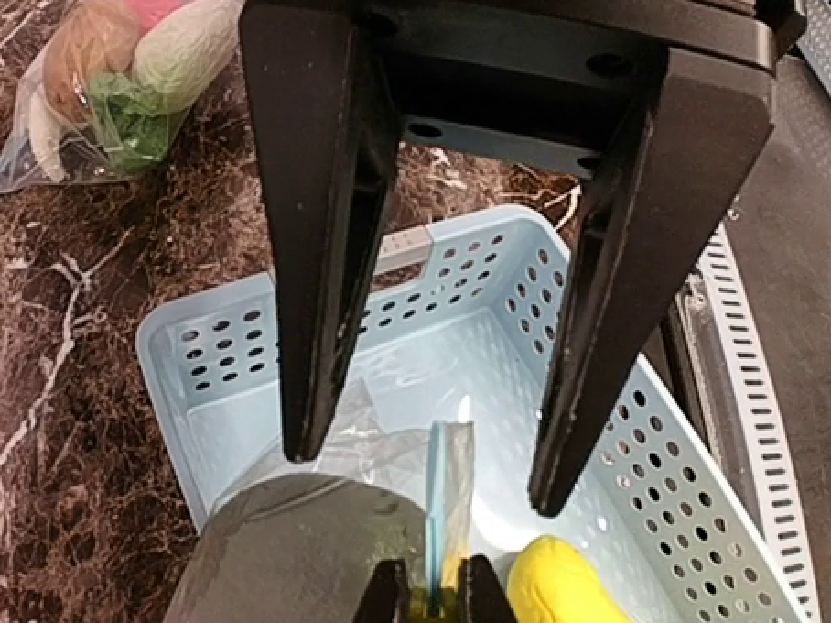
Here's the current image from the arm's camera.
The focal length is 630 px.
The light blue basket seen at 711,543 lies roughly 23 cm from the fingertips.
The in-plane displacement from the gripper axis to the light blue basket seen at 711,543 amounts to 14 cm right and 15 cm down.
